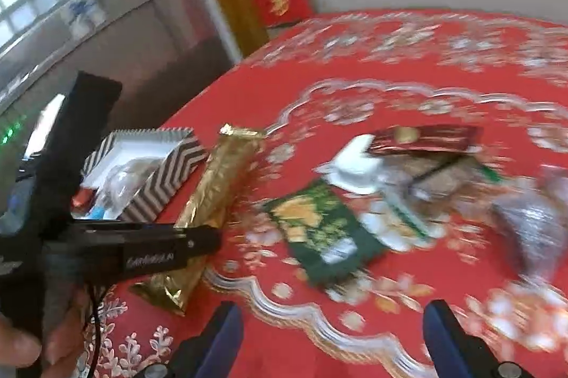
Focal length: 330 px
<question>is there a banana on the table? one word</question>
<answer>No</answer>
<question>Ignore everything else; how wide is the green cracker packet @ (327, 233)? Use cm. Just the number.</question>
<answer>5.1</answer>
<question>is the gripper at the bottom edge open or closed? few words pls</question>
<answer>Open</answer>
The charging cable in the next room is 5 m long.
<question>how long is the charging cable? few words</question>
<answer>5 m</answer>
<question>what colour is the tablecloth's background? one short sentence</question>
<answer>The tablecloth's background is red.</answer>
